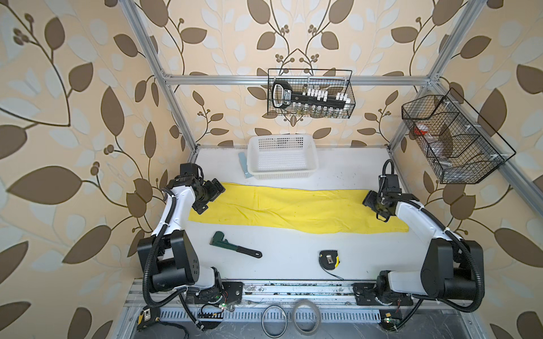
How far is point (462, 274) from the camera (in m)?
0.44
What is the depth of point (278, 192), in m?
1.02
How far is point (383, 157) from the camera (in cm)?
121.1
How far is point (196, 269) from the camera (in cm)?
48.4
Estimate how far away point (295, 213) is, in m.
0.94
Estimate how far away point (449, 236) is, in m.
0.46
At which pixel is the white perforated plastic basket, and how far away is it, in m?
(268, 156), 1.190 m
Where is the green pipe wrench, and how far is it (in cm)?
(218, 239), 86.7 cm
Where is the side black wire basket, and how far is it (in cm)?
(447, 130), 81.7 cm
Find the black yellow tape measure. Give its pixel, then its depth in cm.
(329, 260), 80.3 cm
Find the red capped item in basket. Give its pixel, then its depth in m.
(421, 129), 0.821 m
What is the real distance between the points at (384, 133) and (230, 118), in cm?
87.4
